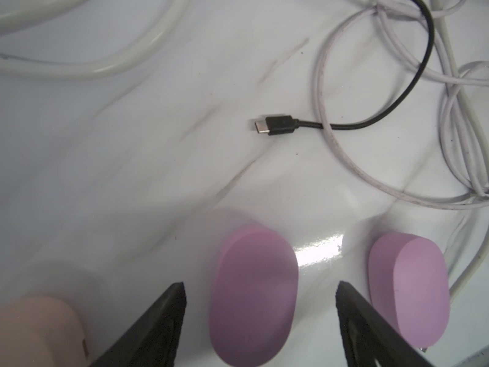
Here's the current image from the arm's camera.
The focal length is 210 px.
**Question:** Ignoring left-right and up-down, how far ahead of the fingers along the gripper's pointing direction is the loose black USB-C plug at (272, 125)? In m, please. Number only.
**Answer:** 0.06

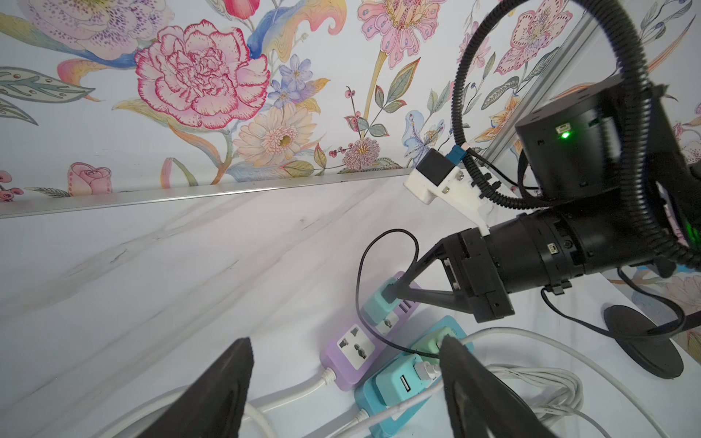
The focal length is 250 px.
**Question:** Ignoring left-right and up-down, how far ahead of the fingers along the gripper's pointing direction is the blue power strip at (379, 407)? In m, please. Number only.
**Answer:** 0.07

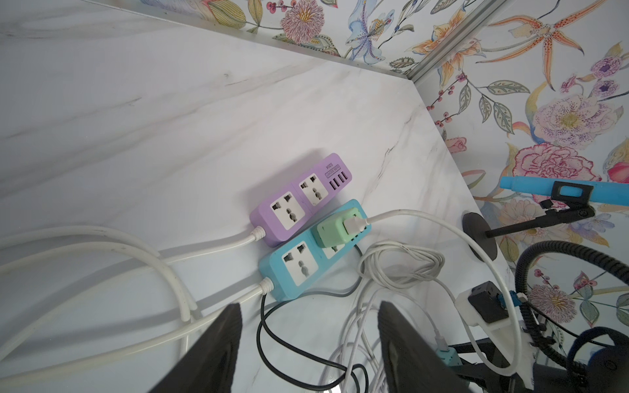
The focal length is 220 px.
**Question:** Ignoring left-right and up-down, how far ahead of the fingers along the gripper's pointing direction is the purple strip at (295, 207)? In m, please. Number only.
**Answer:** 0.16

